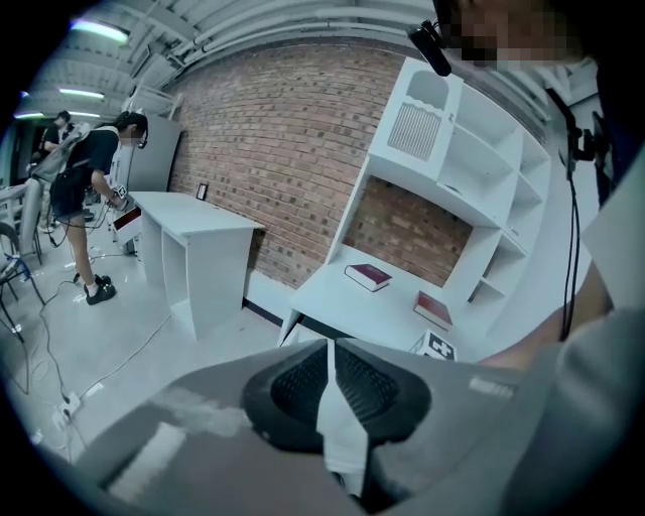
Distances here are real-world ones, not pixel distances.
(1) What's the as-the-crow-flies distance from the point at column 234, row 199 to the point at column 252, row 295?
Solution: 80.5 cm
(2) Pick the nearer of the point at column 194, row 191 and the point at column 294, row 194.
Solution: The point at column 294, row 194
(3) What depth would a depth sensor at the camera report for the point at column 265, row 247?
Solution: 108.5 cm
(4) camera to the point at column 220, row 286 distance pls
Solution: 83.1 cm
